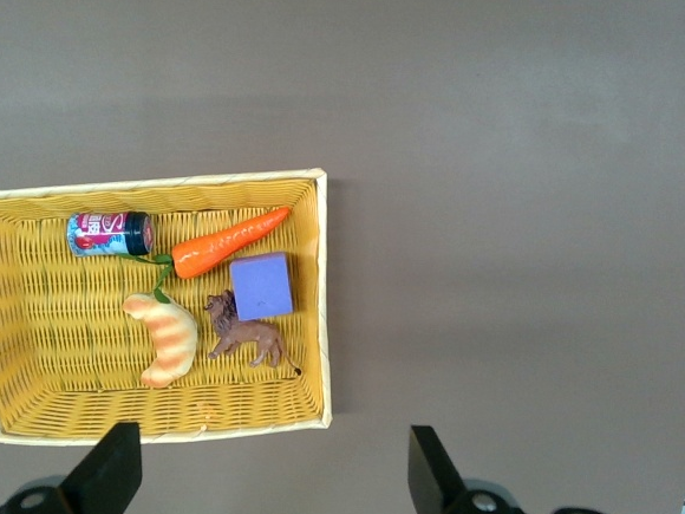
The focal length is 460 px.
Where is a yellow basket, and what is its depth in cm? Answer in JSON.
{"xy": [62, 356], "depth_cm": 55.7}
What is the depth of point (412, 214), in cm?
54.7
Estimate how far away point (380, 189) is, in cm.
53.9
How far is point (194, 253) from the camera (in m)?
0.505
